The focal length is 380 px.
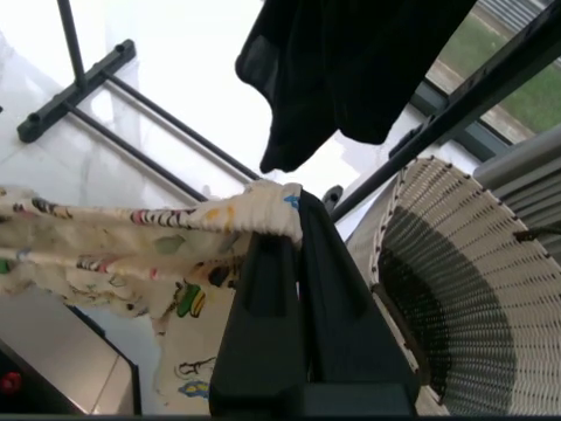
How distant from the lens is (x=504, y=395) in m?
0.81

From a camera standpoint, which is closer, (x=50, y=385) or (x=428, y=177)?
(x=50, y=385)

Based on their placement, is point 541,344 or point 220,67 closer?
point 541,344

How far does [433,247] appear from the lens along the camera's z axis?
0.94 metres

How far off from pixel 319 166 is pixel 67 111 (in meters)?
0.68

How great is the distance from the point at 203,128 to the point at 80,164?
0.34m

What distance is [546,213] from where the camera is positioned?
3.964ft

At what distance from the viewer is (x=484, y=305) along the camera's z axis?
35.77 inches

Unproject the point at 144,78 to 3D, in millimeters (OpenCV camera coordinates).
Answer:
(-377, -365, 1022)

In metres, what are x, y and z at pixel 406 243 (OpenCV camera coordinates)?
(0.311, 0.083, 0.960)

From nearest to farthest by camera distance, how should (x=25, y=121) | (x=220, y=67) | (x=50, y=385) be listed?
(x=50, y=385) < (x=25, y=121) < (x=220, y=67)

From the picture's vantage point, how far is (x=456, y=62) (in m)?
1.31

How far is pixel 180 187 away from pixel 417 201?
559mm

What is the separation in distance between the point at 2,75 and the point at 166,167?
41.1 centimetres

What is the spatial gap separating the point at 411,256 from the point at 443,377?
30.6 centimetres

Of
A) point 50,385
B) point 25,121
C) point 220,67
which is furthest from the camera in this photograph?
point 220,67

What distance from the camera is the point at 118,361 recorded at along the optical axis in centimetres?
59.3

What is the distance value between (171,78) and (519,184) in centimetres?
108.2

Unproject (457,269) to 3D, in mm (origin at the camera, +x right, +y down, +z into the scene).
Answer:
(422, 141, 927)

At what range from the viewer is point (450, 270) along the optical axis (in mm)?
941

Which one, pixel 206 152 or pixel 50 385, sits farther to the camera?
pixel 206 152

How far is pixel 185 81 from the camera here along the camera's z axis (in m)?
1.07

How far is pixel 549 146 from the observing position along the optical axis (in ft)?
3.52
